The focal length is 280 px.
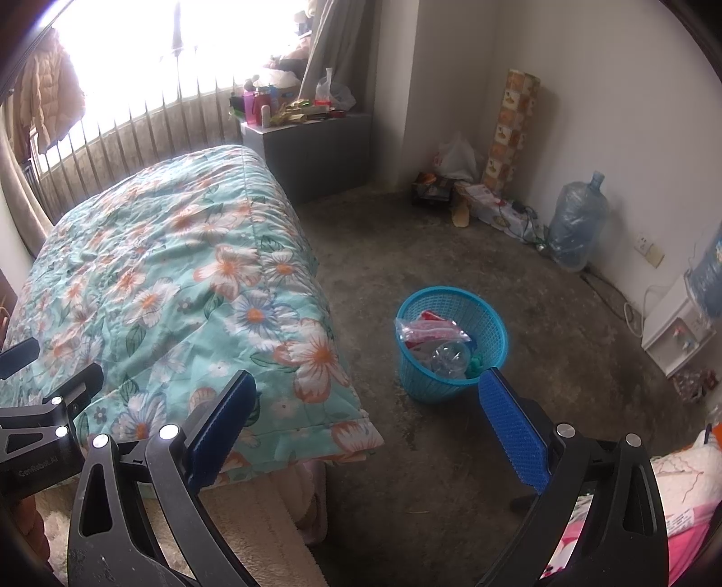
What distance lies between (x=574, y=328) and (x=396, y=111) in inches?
49.92

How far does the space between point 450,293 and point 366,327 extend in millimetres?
286

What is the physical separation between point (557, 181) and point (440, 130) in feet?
2.273

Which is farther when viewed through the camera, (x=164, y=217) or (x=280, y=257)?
(x=164, y=217)

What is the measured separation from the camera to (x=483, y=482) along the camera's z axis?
0.530 meters

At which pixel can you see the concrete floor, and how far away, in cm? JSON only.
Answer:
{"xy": [564, 384], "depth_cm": 70.6}

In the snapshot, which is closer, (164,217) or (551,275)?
(164,217)

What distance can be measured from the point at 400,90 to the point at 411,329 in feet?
3.868

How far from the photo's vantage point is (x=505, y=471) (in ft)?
1.785

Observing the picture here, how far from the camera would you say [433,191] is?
1229 millimetres

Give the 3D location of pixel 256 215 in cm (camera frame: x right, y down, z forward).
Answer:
(-14.0, -10.2, 31.7)

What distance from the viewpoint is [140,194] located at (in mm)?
356

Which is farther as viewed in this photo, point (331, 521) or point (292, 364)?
point (331, 521)

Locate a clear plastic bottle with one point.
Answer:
(449, 357)

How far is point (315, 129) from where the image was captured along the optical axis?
3.391 ft

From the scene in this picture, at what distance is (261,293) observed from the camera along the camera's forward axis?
0.247 metres

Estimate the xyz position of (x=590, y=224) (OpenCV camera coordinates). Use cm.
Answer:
(99.9, -32.8, 92.2)

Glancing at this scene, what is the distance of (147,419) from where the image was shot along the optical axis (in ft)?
0.515

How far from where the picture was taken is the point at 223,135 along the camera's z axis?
5.962ft
